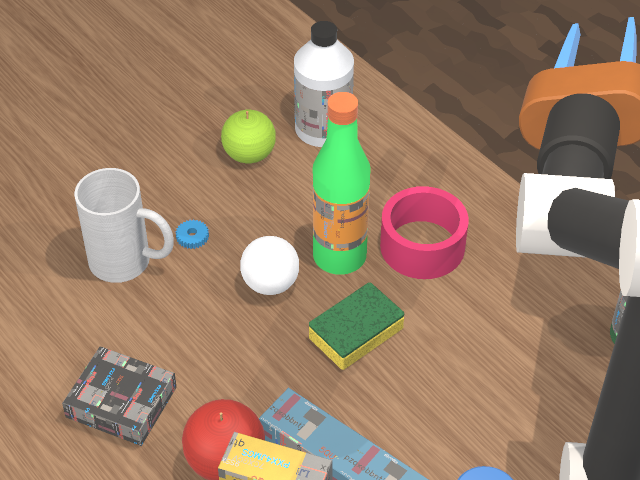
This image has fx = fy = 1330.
range the gear at (192, 239) to the ball at (269, 265):
13 centimetres
camera range to the gear at (192, 239):
149 centimetres
point (433, 205) z-depth:
149 centimetres
measured distance point (144, 371) to the sponge at (356, 325):
22 centimetres
point (340, 81) distance from viewpoint:
152 centimetres
